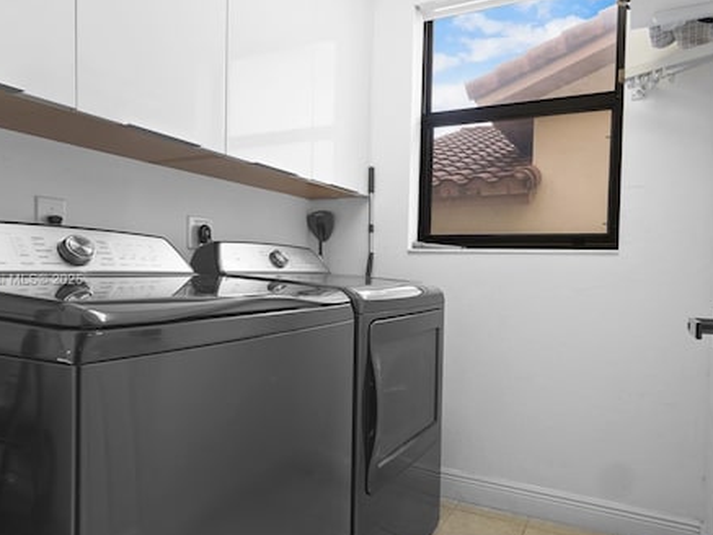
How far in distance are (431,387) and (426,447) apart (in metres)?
0.23

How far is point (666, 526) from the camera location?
1.81 metres

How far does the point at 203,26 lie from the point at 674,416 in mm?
2206

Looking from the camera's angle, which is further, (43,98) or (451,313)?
(451,313)

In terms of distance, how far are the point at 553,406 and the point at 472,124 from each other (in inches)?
56.2

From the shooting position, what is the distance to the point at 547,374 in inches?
81.9

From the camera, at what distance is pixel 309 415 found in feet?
3.81

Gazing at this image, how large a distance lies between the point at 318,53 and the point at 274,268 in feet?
3.02

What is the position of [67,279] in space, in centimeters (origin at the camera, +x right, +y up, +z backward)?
(-64, -3, -114)

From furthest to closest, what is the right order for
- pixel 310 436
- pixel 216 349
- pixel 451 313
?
pixel 451 313
pixel 310 436
pixel 216 349

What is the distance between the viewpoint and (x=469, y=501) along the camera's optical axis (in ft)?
7.30

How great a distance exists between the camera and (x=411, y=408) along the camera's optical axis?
5.72 ft

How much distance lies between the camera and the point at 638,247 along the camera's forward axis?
1.91m

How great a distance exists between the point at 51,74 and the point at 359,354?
1.01m

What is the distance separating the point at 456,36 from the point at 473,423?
6.42 ft

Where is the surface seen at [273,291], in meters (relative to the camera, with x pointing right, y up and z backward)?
(-0.20, -0.06, -1.22)

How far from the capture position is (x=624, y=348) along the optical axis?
1927mm

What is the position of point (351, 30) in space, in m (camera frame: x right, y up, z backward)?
(-0.01, 1.11, -2.31)

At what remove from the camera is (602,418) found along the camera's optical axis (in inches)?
77.2

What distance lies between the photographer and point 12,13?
3.65ft

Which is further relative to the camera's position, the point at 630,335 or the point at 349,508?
the point at 630,335

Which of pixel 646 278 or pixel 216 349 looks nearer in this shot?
pixel 216 349

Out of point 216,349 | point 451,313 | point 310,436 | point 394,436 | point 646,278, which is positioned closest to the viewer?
point 216,349
